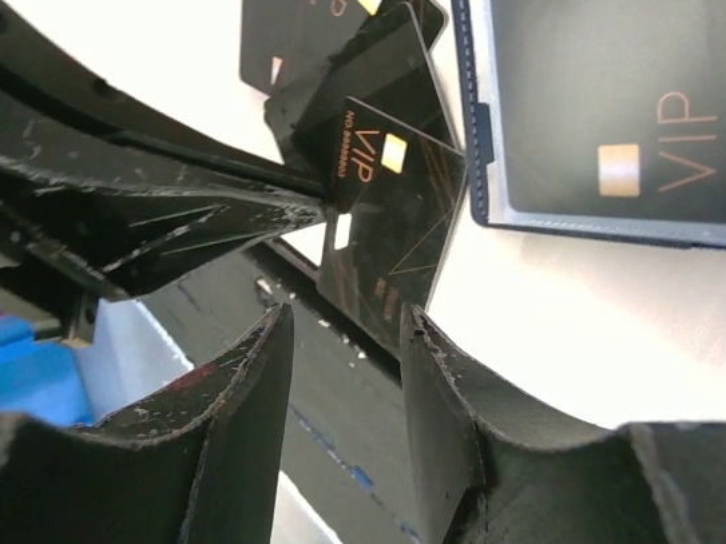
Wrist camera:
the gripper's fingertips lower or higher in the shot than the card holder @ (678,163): lower
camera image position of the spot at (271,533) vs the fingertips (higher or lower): lower
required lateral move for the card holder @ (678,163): right
